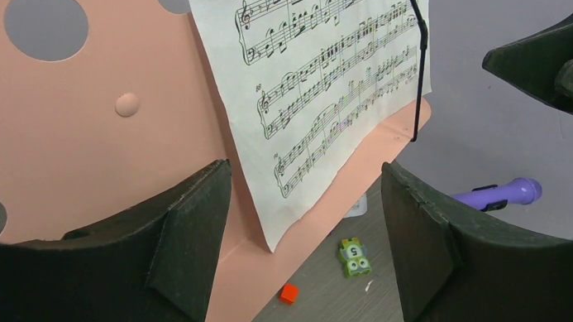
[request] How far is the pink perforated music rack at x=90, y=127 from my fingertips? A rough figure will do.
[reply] Around 0.08 metres, I'd say.
